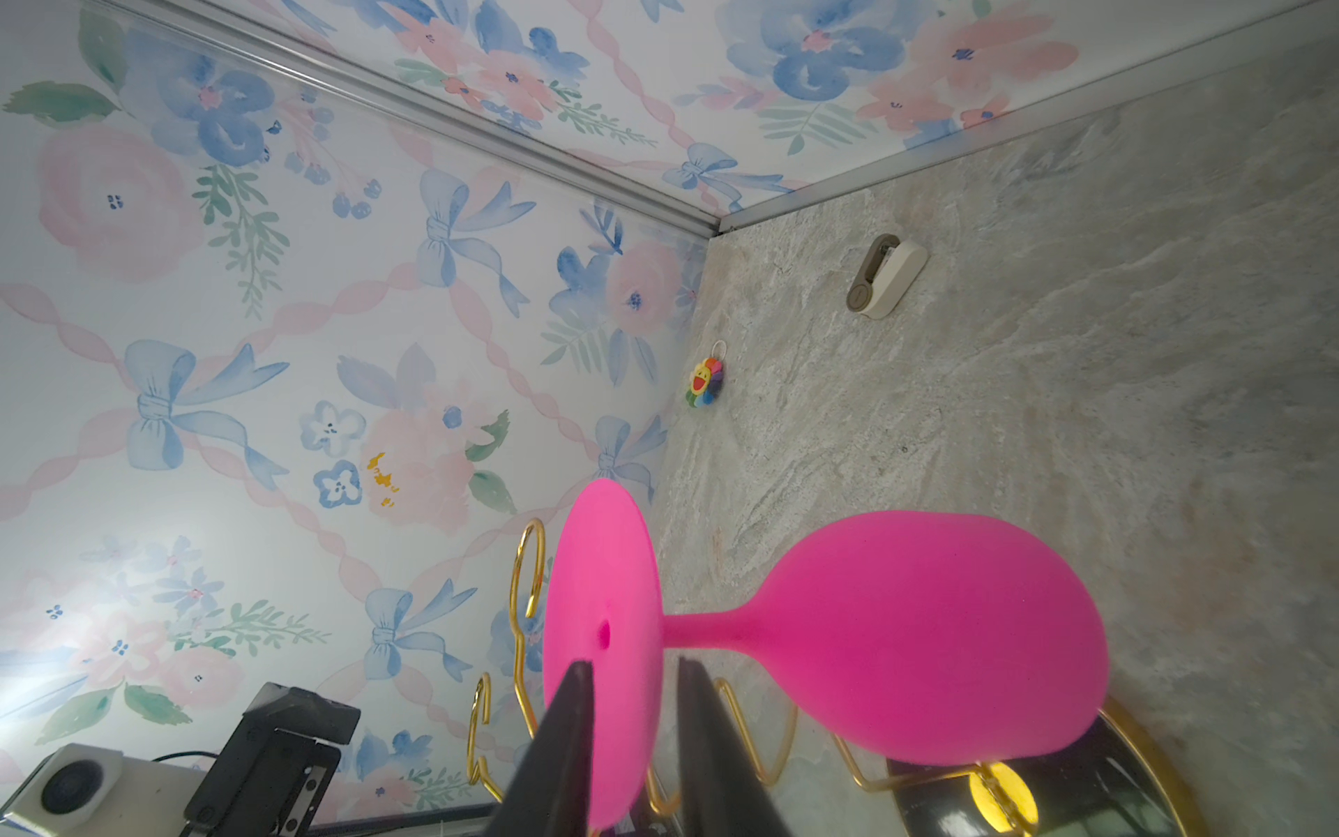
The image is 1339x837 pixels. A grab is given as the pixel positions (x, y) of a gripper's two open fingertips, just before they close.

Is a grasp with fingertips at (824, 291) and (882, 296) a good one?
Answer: No

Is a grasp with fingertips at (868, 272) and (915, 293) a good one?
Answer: Yes

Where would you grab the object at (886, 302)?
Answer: [[885, 330], [898, 228]]

